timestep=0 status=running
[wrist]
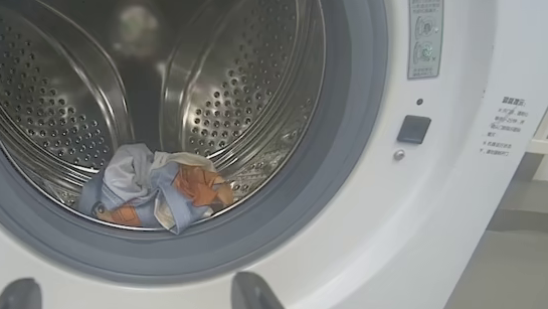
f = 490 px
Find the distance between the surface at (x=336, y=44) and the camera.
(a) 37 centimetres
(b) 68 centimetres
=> a
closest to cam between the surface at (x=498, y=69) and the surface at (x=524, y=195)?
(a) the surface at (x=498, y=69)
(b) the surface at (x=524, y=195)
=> a
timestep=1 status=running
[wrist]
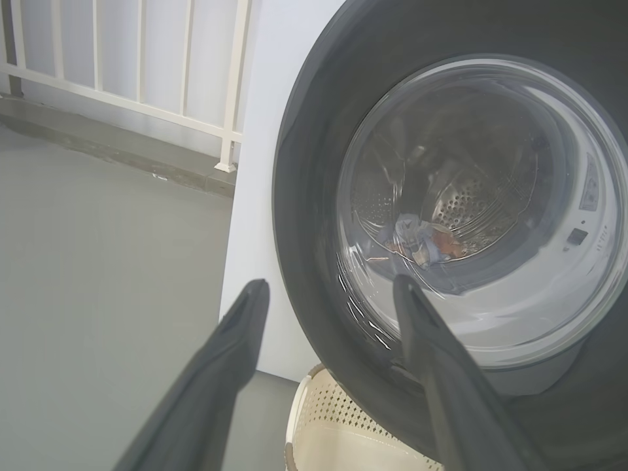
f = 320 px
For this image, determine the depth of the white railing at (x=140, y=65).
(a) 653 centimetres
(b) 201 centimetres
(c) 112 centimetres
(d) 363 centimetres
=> c
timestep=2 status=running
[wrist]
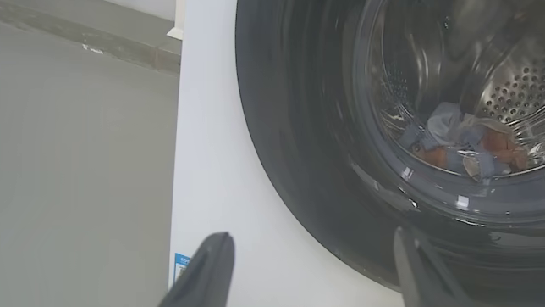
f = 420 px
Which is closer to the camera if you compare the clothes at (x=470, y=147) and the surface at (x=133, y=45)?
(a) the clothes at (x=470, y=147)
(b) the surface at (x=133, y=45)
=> a
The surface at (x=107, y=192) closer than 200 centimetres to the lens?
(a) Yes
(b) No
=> a
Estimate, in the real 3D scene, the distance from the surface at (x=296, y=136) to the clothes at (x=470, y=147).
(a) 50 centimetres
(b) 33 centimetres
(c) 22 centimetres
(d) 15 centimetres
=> c
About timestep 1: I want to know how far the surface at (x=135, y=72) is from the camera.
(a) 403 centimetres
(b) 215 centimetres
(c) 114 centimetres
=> c
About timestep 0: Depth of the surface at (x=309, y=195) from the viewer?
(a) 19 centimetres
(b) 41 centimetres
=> b
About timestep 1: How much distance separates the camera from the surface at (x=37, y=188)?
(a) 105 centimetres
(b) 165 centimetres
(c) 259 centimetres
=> a
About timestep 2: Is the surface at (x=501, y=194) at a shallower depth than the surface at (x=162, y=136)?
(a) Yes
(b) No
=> a
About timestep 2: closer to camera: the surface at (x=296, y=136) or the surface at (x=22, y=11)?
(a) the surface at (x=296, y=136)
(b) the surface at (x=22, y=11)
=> a
